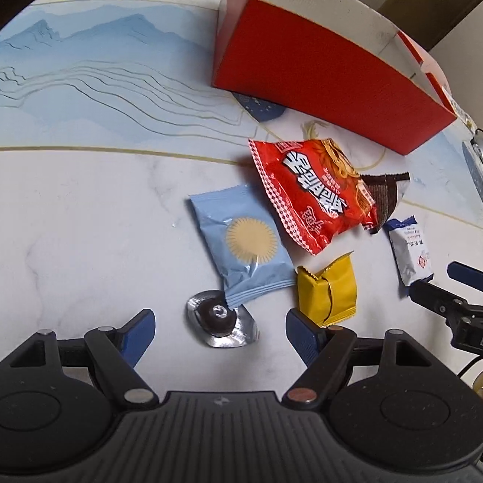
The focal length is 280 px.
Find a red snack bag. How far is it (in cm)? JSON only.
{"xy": [313, 190], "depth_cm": 20.1}
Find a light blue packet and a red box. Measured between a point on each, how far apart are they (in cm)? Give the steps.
Light blue packet: pixel (246, 244), depth ~ 18.3 cm
Red box: pixel (328, 74), depth ~ 20.7 cm
Difference across the image ~ 18.0 cm
Depth difference = 20.7 - 18.3 = 2.4 cm
Distance = sqrt(difference across the image**2 + depth difference**2) = sqrt(18.0**2 + 2.4**2) = 18.2 cm
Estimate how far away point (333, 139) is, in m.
0.271
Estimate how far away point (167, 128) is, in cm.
21.4
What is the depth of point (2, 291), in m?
0.143
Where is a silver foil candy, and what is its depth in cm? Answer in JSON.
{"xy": [219, 323], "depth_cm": 17.3}
